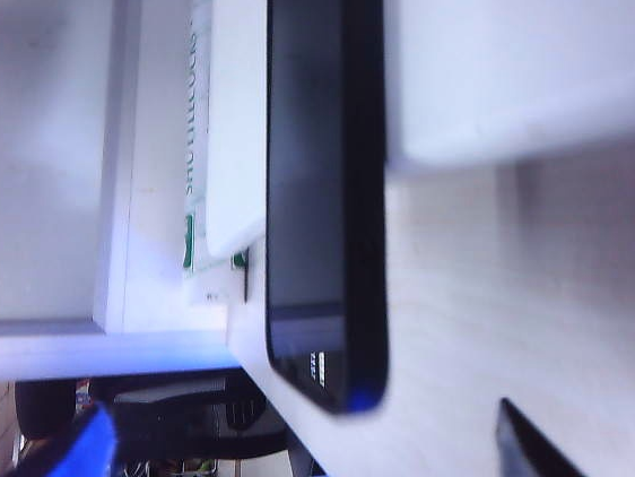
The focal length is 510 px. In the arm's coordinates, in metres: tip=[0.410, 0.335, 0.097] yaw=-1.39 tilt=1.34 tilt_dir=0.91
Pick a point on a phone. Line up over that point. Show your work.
Phone: at (325, 50)
Spot straight below the gripper: (632, 399)
Offset right in the picture: about -0.010 m
Offset up in the picture: about 0.080 m
Picture right, in the arm's axes = (cos(yaw), sin(yaw)) = (cos(-1.39), sin(-1.39)) = (0.180, -0.984)
Picture up, in the arm's axes = (-sin(yaw), cos(yaw)) = (0.984, 0.180)
Move = offset right * picture right + offset up * picture up = -0.010 * (0.180, -0.984) + 0.080 * (0.984, 0.180) = (0.077, 0.024) m
Goal = tip + move = (0.410, 0.335) + (0.077, 0.024) = (0.487, 0.359) m
Distance to move = sqrt(0.077^2 + 0.024^2) = 0.081 m
Lined up to begin with (within 0.02 m)? 0.081 >= 0.02, so no
